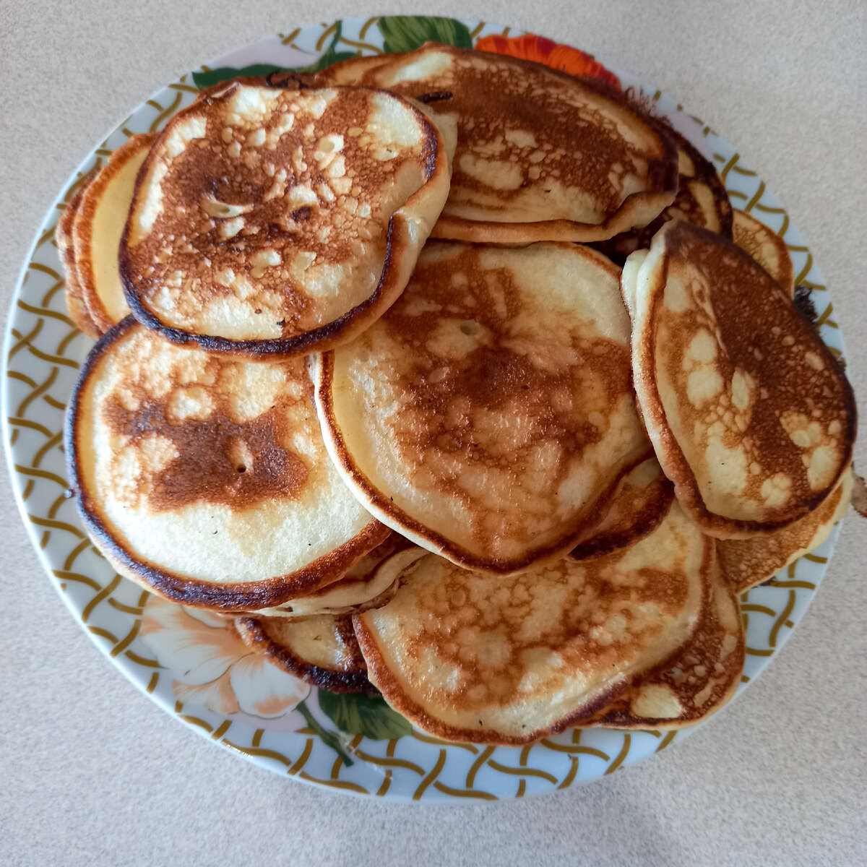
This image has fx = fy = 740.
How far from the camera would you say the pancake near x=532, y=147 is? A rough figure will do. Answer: 224 mm
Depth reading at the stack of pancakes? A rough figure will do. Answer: 203 mm
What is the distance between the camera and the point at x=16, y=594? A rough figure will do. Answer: 271 mm
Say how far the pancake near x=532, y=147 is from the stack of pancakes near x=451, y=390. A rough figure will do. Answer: 82 mm
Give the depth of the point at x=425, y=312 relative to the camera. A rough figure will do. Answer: 212 mm
